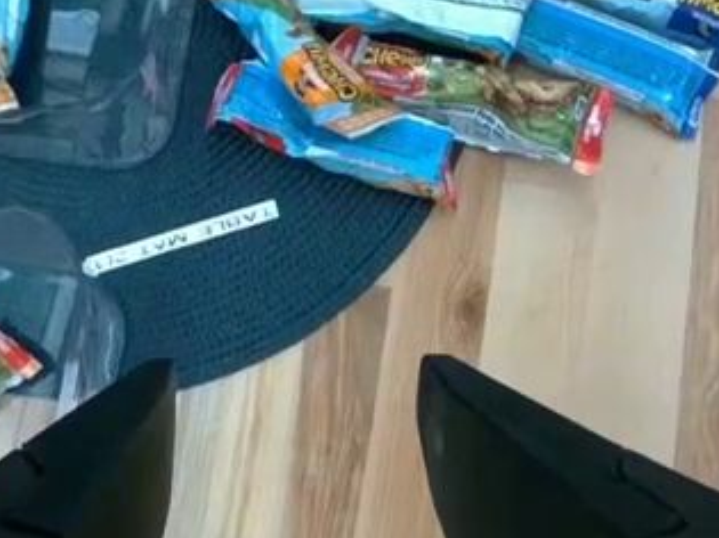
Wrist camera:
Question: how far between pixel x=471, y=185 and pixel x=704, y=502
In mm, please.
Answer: About 302 mm.

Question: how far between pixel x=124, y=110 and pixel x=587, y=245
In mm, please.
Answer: About 230 mm.

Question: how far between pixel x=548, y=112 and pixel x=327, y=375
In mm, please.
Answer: About 152 mm.

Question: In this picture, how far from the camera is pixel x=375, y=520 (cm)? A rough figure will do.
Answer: About 33 cm.

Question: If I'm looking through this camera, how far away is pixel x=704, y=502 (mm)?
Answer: About 69 mm.

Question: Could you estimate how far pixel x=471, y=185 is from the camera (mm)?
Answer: About 365 mm.

